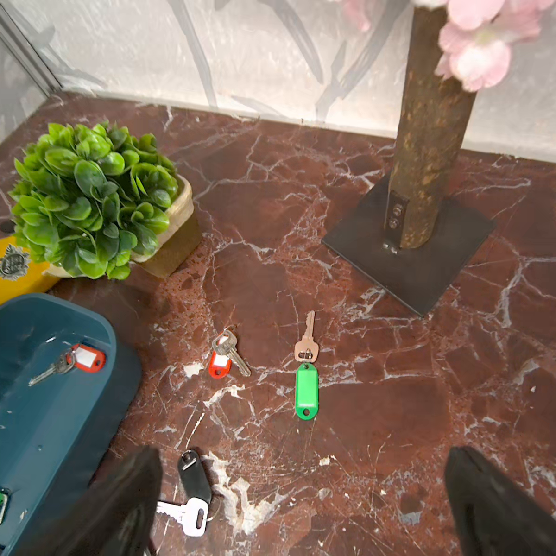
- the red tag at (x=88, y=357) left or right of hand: left
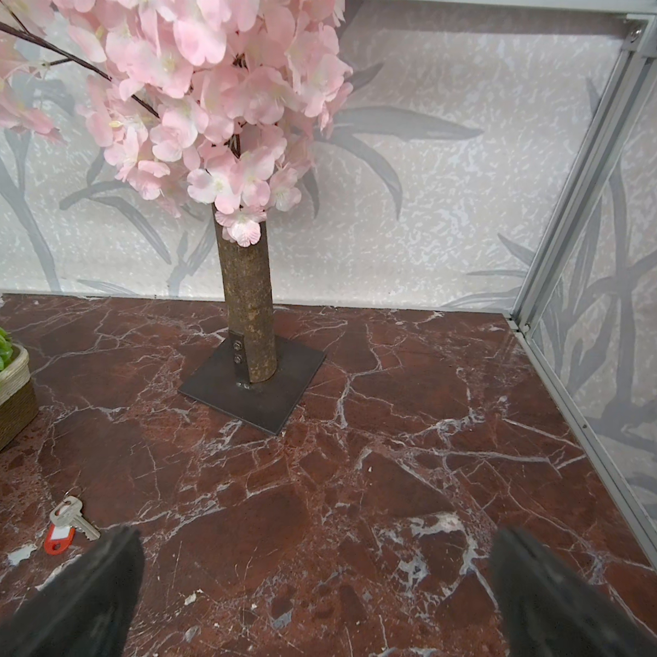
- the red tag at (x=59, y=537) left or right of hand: left
